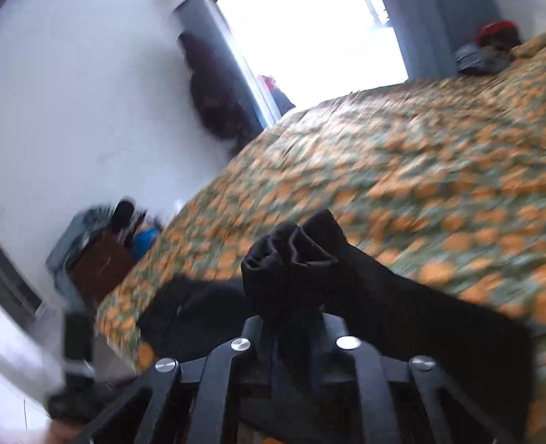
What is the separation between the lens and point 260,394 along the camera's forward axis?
68 millimetres

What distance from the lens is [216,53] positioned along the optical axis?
6.434 feet

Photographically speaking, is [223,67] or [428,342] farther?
[223,67]

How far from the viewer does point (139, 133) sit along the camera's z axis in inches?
64.77

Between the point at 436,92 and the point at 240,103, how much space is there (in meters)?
1.799

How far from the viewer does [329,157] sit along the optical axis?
74.4 cm

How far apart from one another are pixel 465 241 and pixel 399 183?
0.215 m

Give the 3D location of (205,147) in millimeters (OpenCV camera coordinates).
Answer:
(-666, -723, 2254)

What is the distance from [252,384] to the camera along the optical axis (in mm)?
67

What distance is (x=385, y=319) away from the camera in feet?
0.838

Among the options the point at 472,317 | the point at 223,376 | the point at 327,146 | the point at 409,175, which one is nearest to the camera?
the point at 223,376

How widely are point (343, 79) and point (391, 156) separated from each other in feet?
6.941

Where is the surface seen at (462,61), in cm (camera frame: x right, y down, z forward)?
(148.1, -133.3, 120.1)

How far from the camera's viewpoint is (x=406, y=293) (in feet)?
0.889

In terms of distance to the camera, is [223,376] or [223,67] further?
[223,67]

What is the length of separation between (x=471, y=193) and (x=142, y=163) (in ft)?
6.487

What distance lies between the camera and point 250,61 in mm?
2351

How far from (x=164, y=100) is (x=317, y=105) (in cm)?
132.6

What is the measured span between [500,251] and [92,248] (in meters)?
1.608

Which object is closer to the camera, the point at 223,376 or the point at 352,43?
the point at 223,376

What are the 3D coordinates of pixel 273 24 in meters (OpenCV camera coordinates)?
(-0.042, -2.132, 2.004)

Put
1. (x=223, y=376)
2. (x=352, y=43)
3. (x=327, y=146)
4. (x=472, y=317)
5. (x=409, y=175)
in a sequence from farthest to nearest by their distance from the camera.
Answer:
(x=352, y=43) → (x=327, y=146) → (x=409, y=175) → (x=472, y=317) → (x=223, y=376)

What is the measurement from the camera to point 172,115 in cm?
189.9
